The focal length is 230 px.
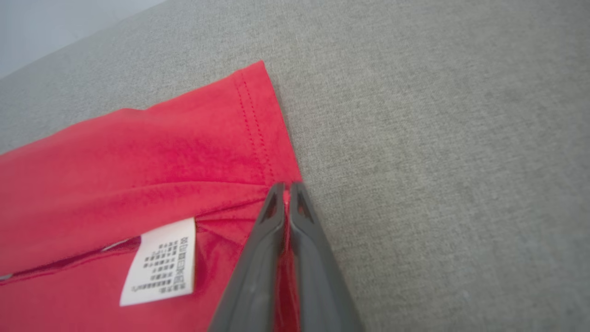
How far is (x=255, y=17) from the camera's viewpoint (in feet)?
0.49

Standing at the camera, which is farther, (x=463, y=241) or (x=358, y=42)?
(x=358, y=42)

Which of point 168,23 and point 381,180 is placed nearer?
point 381,180

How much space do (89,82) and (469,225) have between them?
23.6 centimetres

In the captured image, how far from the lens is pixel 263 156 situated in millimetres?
105

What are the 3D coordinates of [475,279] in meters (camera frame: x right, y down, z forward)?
(0.069, 0.043, 0.083)

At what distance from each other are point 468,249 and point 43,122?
252 millimetres

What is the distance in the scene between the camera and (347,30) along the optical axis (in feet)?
0.44

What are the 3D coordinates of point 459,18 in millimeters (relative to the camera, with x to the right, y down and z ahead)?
(96, -85, 126)

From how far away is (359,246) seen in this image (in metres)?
0.09

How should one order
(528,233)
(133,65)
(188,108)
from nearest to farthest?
(528,233) < (188,108) < (133,65)

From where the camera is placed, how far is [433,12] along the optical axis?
0.13m

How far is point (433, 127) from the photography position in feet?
0.34

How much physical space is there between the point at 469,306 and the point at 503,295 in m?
0.01

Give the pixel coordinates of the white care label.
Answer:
(159, 262)

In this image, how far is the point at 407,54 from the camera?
4.78 inches

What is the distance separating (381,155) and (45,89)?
235mm

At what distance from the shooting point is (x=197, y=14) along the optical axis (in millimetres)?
161
